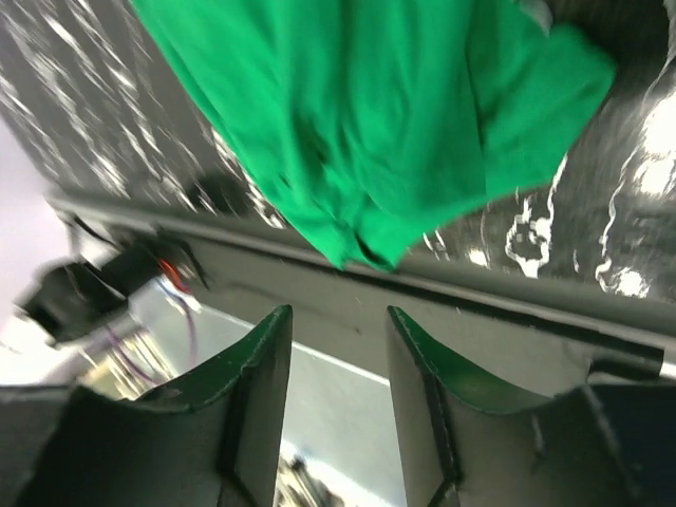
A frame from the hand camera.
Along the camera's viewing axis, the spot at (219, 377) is 8.2 cm out.
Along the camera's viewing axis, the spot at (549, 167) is 18.6 cm out.
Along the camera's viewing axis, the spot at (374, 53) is 18.8 cm out.
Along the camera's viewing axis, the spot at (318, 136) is 21.3 cm out.
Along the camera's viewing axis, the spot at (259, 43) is 21.1 cm out.
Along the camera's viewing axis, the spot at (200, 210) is 42.2 cm out.
